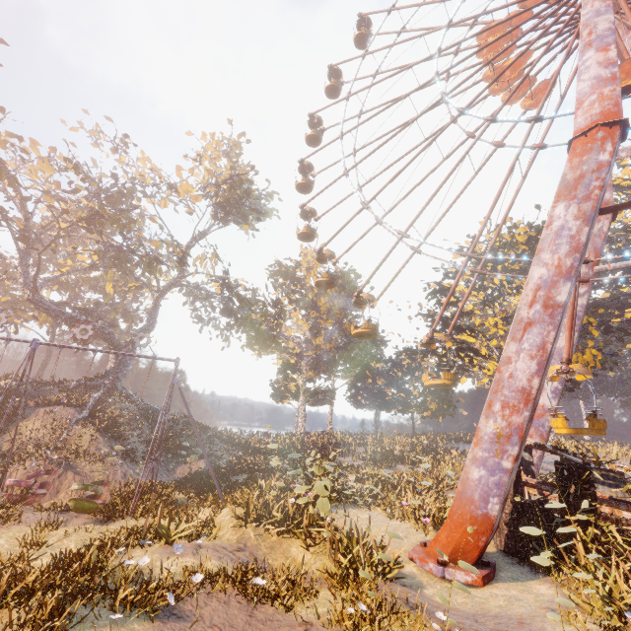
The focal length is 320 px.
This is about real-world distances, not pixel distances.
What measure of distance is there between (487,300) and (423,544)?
66.5 feet

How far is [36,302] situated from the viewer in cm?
2433

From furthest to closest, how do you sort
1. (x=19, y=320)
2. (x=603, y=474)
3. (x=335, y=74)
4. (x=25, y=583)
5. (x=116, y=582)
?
(x=19, y=320) > (x=335, y=74) > (x=603, y=474) > (x=116, y=582) > (x=25, y=583)

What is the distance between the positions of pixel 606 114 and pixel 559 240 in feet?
18.4

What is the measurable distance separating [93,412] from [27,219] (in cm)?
1342

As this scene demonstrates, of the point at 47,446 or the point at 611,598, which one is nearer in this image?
the point at 611,598

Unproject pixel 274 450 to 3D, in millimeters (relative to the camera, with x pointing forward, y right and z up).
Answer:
(29922, -3880, -12764)

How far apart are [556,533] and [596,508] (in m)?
1.50

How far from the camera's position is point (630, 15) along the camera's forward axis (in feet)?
49.0

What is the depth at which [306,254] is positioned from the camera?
5697cm

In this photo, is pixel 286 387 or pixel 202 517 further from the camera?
pixel 286 387

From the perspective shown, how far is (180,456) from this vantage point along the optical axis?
75.4ft

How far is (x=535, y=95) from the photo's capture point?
18.7 m

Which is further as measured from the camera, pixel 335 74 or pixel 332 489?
pixel 335 74

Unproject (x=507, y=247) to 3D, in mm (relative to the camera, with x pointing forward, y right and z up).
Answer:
(24531, 14910, 5251)

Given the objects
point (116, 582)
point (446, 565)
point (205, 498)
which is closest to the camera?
point (116, 582)

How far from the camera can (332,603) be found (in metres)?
6.29

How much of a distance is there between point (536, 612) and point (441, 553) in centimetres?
427

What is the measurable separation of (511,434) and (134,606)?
10.3 m

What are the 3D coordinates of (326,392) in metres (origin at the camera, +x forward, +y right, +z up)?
(52.03, 1.87, -12.76)

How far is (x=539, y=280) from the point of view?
11.0 metres

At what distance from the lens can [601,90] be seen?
41.0 ft

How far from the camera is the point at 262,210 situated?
41750mm
